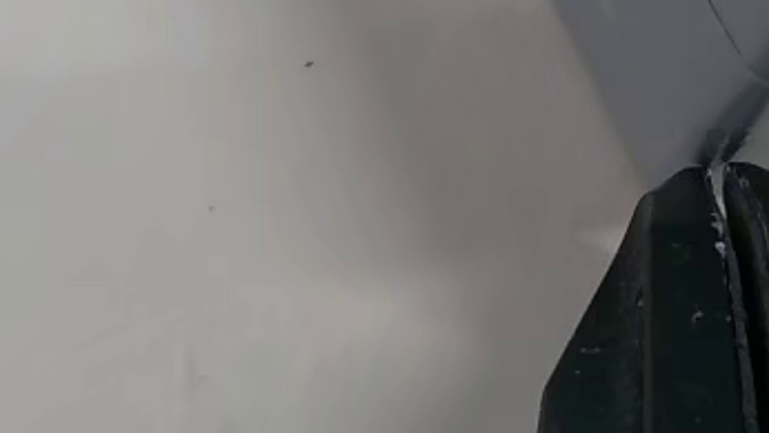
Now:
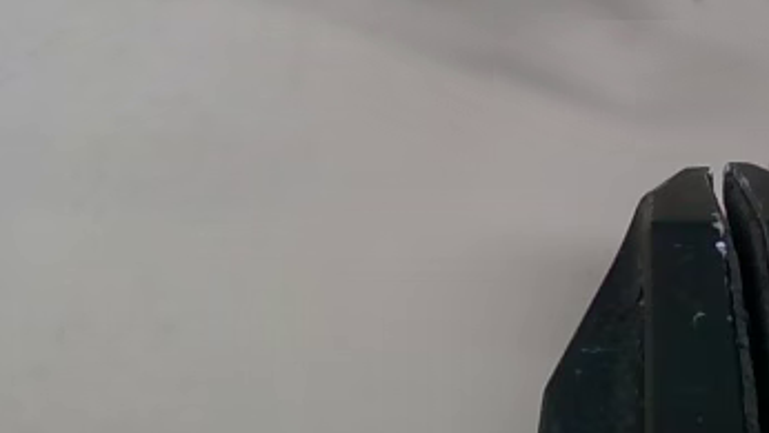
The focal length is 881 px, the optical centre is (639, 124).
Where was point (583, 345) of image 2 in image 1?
on the gripper
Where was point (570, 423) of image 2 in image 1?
on the gripper
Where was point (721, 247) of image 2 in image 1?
on the gripper
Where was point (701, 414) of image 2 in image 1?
on the gripper
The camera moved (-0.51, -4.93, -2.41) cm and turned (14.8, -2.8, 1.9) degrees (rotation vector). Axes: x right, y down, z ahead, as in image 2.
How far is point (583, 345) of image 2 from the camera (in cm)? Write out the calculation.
In image 1: it moves with the camera, so can't triangulate
Estimated depth ~ 6.8 cm
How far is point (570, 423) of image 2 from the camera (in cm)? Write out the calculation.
In image 1: it moves with the camera, so can't triangulate
Estimated depth ~ 6.2 cm
